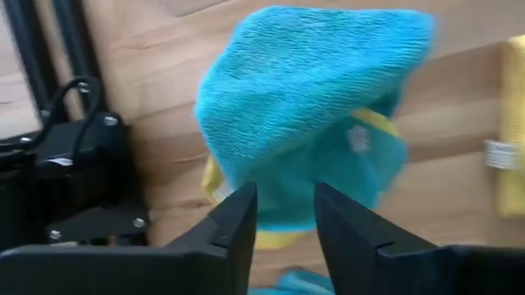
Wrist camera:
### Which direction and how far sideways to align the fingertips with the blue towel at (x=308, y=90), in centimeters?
The lateral offset of the blue towel at (x=308, y=90) from the gripper fingertips is 1.4cm right.

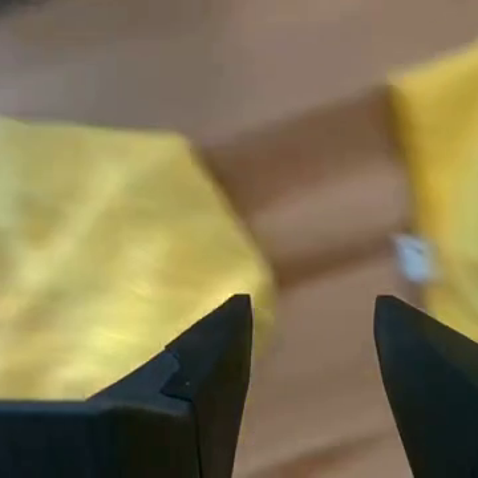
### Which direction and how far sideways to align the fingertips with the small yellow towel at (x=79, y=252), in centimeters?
The lateral offset of the small yellow towel at (x=79, y=252) from the gripper fingertips is 10.3cm left.

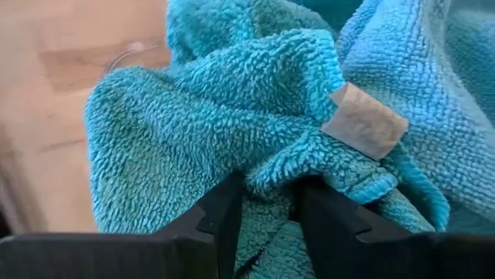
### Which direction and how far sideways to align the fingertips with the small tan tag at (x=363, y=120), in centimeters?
The lateral offset of the small tan tag at (x=363, y=120) from the gripper fingertips is 2.8cm right.

